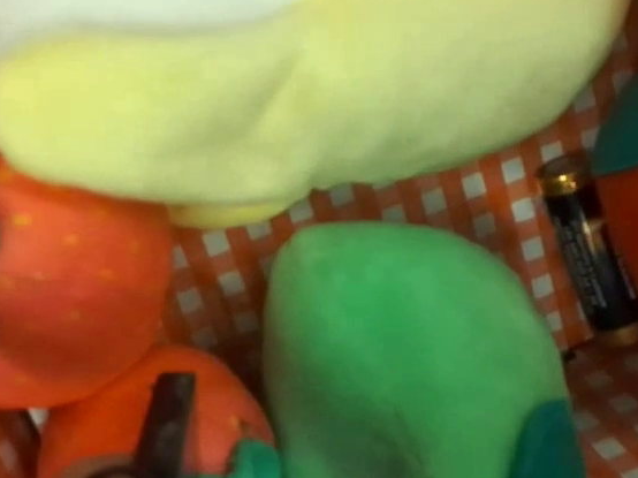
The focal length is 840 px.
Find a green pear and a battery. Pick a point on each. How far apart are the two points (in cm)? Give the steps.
Green pear: at (404, 372), depth ~ 14.6 cm
Battery: at (589, 250), depth ~ 19.8 cm
Offset across the image ~ 5.7 cm
Depth offset = 19.8 - 14.6 = 5.2 cm
Total distance = sqrt(offset across the image**2 + depth offset**2) = sqrt(5.7**2 + 5.2**2) = 7.7 cm
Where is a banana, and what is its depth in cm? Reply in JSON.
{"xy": [301, 71], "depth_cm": 13.3}
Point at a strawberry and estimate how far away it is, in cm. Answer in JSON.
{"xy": [59, 291], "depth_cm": 13.5}
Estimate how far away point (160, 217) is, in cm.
14.6
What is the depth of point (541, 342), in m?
0.156
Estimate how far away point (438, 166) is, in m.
0.155
